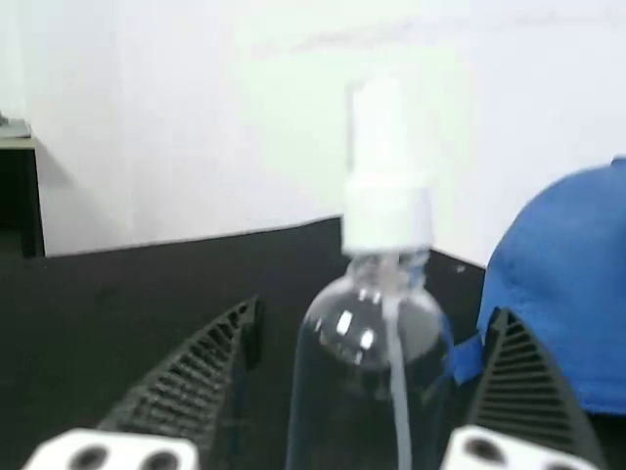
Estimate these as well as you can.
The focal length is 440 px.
(1) I want the depth gap: how far behind point 225,88 is point 18,36?
Solution: 0.61 meters
